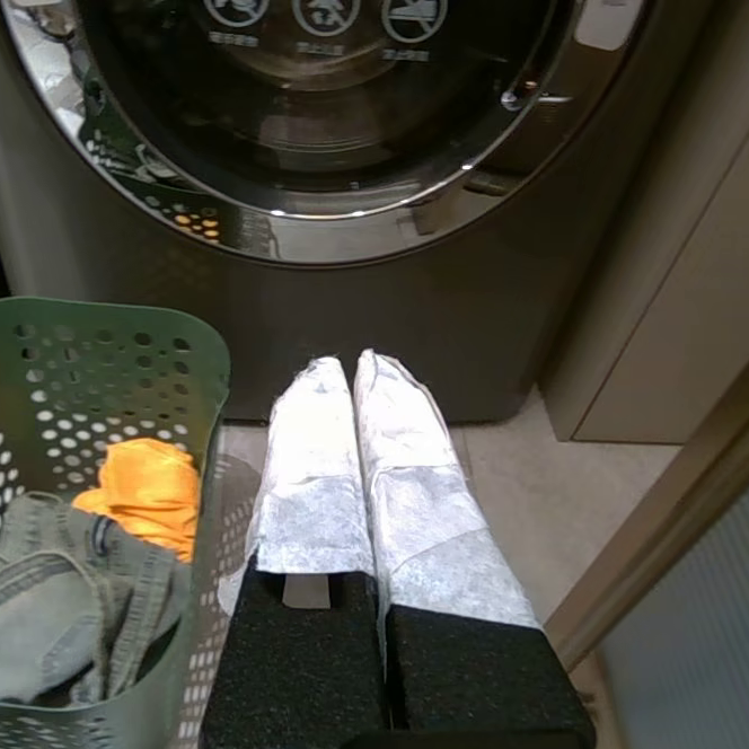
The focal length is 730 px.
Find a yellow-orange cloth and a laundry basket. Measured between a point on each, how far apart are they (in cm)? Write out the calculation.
Yellow-orange cloth: pixel (144, 494), depth ≈ 78.4 cm
Laundry basket: pixel (49, 379), depth ≈ 77.8 cm
Gap across the image ≈ 16.0 cm
Depth gap = 78.4 − 77.8 = 0.6 cm
Total distance = √(gap across the image² + depth gap²) = √(16.0² + 0.6²) = 16.0 cm
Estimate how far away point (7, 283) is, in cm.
90.1
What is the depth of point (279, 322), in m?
0.86
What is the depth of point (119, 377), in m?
0.81
